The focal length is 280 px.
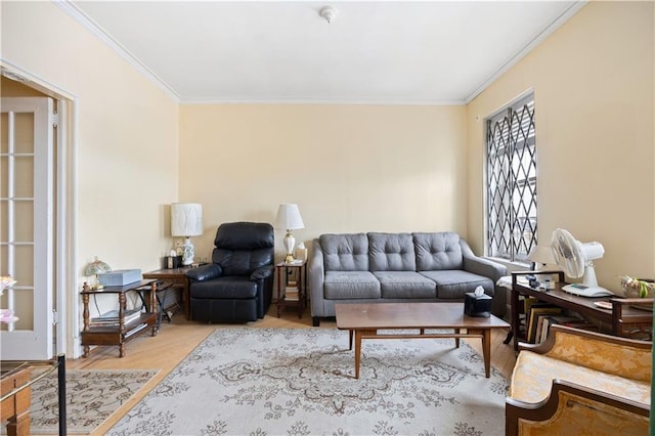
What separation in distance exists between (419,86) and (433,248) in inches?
81.2

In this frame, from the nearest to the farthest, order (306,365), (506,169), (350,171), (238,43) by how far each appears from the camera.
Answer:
1. (306,365)
2. (238,43)
3. (506,169)
4. (350,171)

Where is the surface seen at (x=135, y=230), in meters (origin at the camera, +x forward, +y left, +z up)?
(3.03, 2.05, -0.14)

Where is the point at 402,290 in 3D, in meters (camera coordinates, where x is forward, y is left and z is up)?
(3.02, -0.80, -0.77)

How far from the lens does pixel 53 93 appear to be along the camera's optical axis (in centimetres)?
216

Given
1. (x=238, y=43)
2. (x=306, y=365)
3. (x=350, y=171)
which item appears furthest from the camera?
(x=350, y=171)

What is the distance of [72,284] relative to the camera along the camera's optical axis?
2297 millimetres

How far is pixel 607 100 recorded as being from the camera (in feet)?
6.66

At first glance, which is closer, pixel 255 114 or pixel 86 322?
pixel 86 322

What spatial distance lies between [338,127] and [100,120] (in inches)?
104

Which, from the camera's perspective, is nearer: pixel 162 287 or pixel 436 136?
pixel 162 287

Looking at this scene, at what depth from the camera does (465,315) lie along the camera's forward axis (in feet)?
6.97

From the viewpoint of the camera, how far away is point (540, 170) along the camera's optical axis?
267 centimetres

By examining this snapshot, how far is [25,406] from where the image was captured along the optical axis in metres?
1.20

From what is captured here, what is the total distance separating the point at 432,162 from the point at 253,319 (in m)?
3.11

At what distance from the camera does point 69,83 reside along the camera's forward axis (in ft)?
7.36

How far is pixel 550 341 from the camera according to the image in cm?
155

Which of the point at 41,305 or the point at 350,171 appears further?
the point at 350,171

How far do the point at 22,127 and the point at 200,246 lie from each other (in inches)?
82.7

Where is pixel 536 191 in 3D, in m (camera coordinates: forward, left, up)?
(2.75, -2.03, 0.25)

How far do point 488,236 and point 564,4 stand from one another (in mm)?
2425

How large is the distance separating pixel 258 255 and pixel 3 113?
2499 mm

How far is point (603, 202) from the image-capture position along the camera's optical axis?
2.08 metres
